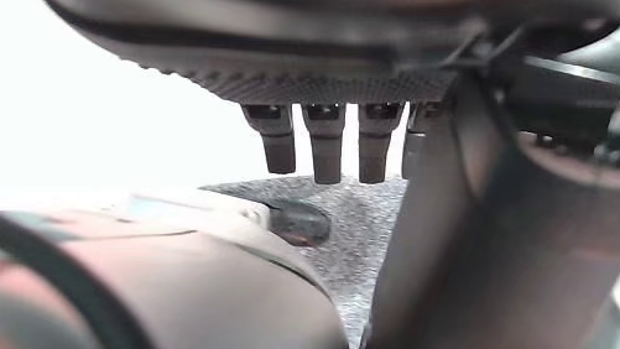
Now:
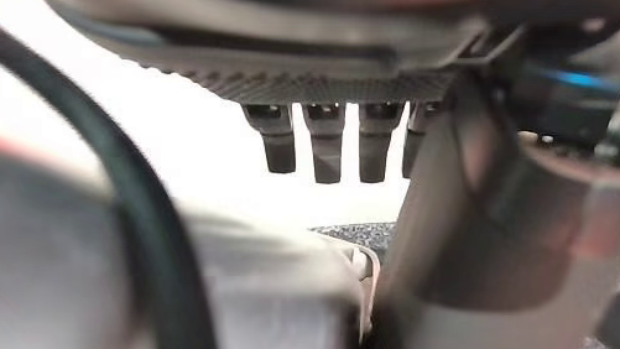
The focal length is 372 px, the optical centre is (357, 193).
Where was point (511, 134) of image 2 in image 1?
on the gripper
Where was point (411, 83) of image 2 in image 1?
on the gripper
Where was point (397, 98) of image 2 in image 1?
on the gripper
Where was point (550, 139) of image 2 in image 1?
on the gripper
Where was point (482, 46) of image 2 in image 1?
on the gripper
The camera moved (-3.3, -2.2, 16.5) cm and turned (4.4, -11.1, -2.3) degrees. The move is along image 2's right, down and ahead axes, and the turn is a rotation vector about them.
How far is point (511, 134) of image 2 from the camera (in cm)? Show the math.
Match in image 1: it moves with the camera, so can't triangulate
Depth by eye: about 6.7 cm
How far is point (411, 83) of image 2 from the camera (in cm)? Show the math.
Match in image 1: it moves with the camera, so can't triangulate
Depth by eye: about 8.3 cm
